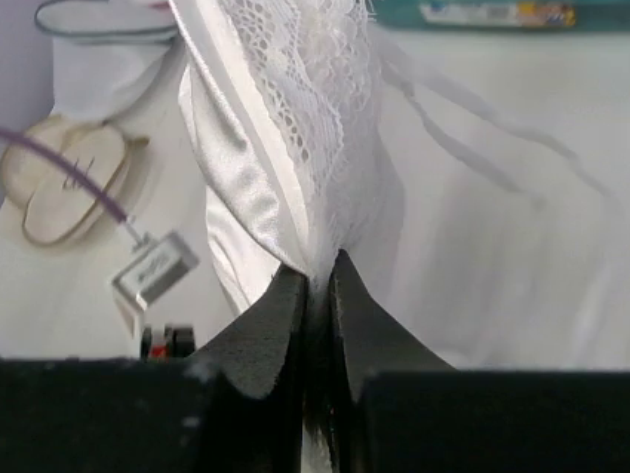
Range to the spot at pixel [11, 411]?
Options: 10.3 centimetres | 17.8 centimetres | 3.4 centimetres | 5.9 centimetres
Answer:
3.4 centimetres
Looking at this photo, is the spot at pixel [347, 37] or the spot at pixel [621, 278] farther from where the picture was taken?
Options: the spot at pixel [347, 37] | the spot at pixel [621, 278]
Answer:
the spot at pixel [621, 278]
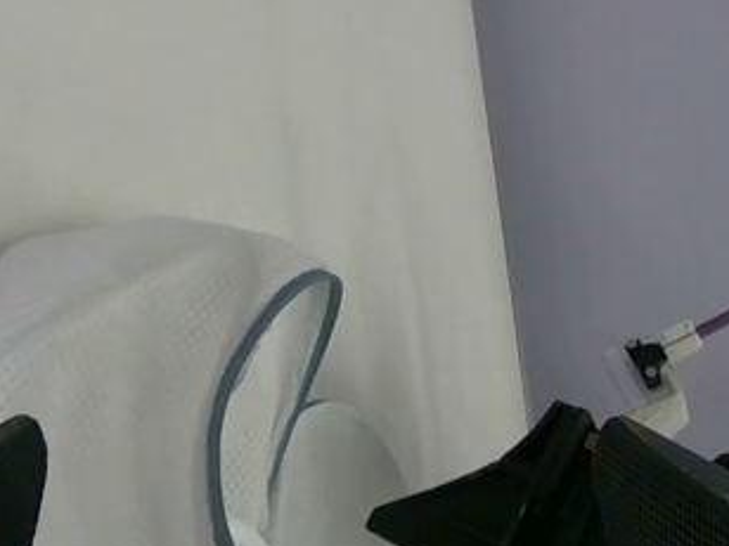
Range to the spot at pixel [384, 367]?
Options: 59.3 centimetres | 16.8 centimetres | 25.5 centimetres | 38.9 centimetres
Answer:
59.3 centimetres
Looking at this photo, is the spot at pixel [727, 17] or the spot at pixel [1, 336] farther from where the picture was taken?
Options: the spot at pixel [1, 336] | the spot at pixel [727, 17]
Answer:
the spot at pixel [727, 17]
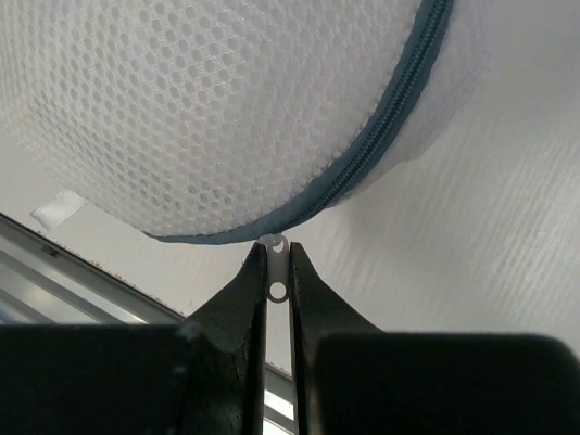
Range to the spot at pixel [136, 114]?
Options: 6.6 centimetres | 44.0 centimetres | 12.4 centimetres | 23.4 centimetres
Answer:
12.4 centimetres
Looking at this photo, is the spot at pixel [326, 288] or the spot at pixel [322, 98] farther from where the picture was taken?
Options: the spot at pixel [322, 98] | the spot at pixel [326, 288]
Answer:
the spot at pixel [322, 98]
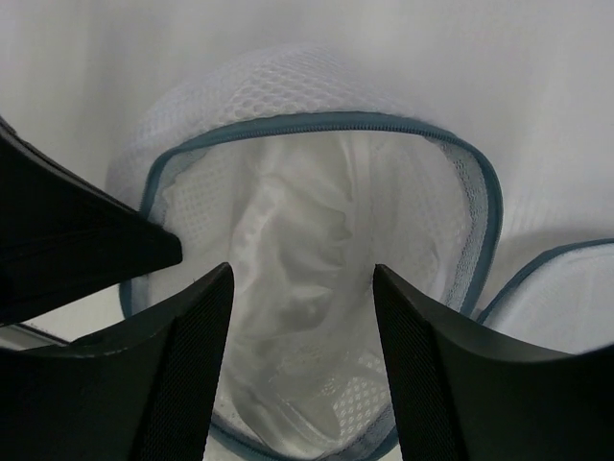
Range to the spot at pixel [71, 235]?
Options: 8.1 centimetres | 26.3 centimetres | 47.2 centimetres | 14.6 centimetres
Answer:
14.6 centimetres
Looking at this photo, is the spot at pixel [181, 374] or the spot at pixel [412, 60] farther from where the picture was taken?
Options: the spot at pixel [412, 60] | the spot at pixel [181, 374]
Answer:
the spot at pixel [412, 60]
